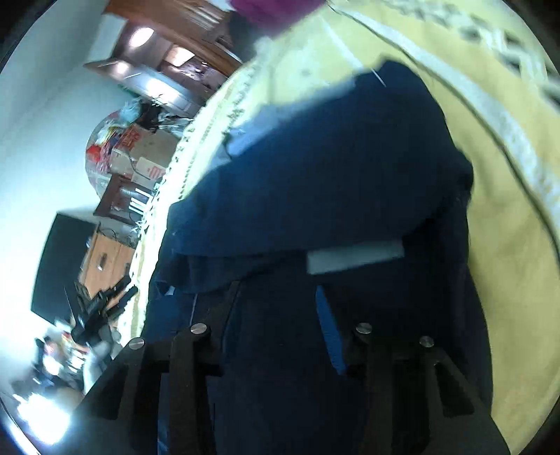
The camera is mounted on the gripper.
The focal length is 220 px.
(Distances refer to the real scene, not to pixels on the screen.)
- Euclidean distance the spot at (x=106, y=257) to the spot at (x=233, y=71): 1.81 metres.
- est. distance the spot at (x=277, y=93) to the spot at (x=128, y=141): 1.69 metres.
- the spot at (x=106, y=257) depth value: 1.08 metres.
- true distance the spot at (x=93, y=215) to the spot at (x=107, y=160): 0.49 metres.
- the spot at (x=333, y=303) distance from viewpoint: 0.10 metres.
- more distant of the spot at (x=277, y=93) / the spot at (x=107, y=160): The spot at (x=107, y=160).
